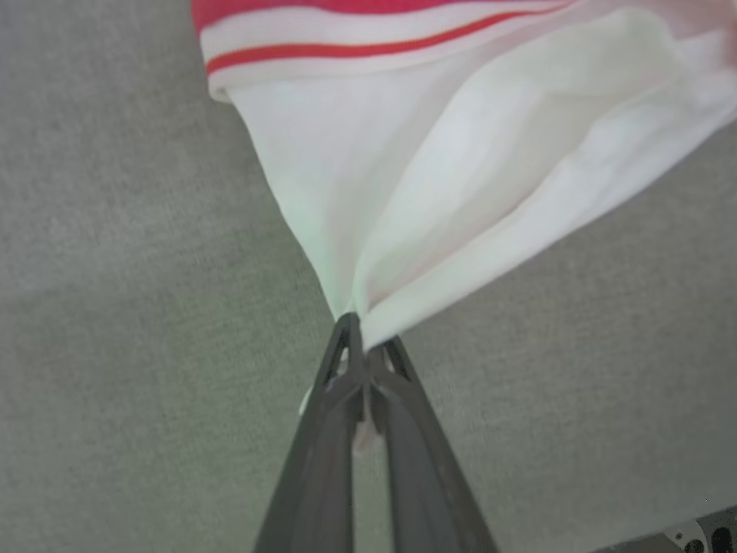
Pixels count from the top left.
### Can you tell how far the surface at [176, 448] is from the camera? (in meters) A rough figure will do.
Approximately 0.14 meters

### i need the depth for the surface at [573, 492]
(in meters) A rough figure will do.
Approximately 0.14 meters

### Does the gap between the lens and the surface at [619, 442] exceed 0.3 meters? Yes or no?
No

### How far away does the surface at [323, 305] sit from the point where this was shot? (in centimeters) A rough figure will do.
Approximately 13 centimeters

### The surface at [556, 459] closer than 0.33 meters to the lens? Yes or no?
Yes

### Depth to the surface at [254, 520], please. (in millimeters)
Approximately 145 millimeters

